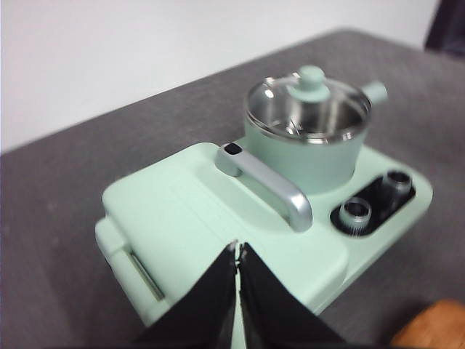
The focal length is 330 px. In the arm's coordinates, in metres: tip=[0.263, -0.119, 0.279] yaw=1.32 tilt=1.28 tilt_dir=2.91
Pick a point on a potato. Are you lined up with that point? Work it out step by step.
Potato: pixel (435, 325)
Spot straight below the gripper: below the picture
Gap right in the picture ≈ 0.157 m
Gap up in the picture ≈ 0.074 m
Picture right, in the arm's axes = (cos(yaw), sin(yaw)) = (cos(1.32), sin(1.32)) = (0.248, 0.969)
Picture up, in the arm's axes = (-sin(yaw), cos(yaw)) = (-0.969, 0.248)
Move = gap right * picture right + gap up * picture up = 0.157 * (0.248, 0.969) + 0.074 * (-0.969, 0.248) = (-0.033, 0.170) m
New position = tip + move = (0.263, -0.119) + (-0.033, 0.170) = (0.230, 0.051) m
Distance to move = sqrt((-0.033)^2 + 0.170^2) = 0.173 m
Lined up (within 0.02 m)? 0.173 >= 0.02, so no
